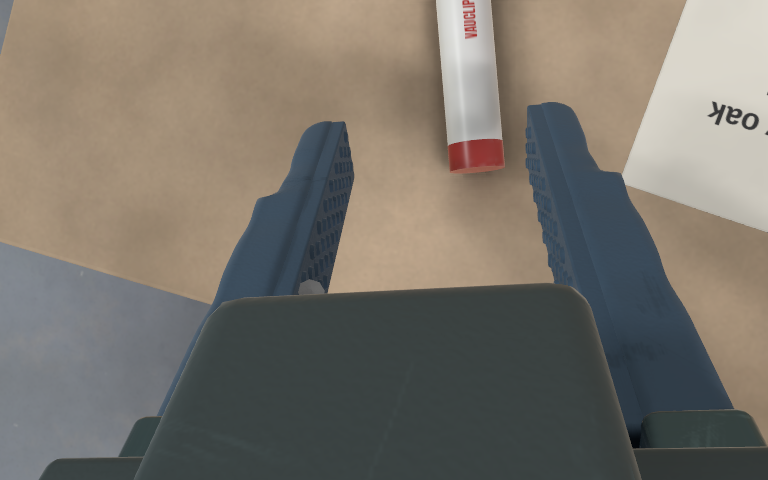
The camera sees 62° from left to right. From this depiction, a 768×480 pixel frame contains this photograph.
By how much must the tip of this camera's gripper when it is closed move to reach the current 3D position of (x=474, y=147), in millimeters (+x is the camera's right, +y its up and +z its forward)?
(13, 2, 24)

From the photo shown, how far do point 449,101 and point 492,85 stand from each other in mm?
14

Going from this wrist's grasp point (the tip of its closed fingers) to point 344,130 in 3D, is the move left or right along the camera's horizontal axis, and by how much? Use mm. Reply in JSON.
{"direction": "left", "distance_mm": 24}

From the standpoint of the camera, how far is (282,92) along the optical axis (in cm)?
21.6

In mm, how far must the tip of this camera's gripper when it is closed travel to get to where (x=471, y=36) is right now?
45

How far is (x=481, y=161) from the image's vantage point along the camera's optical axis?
0.19 m

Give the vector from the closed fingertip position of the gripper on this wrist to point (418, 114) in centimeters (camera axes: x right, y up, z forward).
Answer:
(-0.2, 1.6, 4.4)

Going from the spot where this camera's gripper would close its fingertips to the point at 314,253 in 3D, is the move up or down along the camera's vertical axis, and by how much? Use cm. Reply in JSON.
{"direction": "down", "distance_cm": 2.8}

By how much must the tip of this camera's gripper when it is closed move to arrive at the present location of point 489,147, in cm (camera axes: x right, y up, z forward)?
(1.8, 0.2, 2.5)

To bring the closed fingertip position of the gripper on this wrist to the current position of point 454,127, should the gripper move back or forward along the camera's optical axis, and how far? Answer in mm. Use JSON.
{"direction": "forward", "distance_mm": 28}

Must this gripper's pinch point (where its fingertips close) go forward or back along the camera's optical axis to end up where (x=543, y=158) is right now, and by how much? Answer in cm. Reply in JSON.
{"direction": "back", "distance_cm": 3.2}

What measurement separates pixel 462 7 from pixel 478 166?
4.8cm

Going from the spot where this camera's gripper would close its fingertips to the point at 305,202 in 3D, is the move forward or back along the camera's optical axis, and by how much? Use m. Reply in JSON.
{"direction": "back", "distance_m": 0.035}

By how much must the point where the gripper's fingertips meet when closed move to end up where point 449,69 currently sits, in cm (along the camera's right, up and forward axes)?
(0.6, 2.6, 2.8)

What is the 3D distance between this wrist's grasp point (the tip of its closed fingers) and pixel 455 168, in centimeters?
3.0

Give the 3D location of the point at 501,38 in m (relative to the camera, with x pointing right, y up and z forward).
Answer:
(0.038, 0.065, 0.206)

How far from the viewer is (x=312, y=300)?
0.170ft

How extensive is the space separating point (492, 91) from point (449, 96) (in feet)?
0.04

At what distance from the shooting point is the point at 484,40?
0.19 m

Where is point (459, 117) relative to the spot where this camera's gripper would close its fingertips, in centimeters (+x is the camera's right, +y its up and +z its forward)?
(0.9, 1.1, 2.6)
